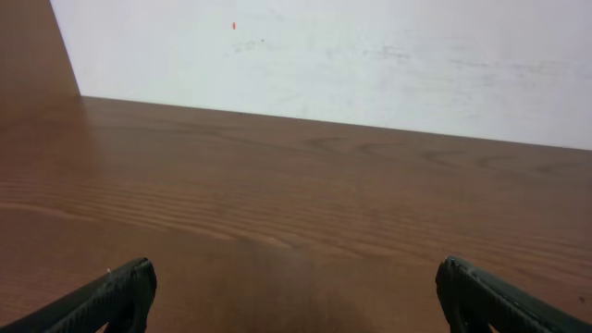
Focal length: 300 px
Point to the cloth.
I'd need a view that shows the cloth, and this one doesn't.
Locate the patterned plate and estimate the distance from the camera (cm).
I'd need a view that shows the patterned plate, and this one doesn't.
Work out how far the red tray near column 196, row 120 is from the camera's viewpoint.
There isn't a red tray in this view.
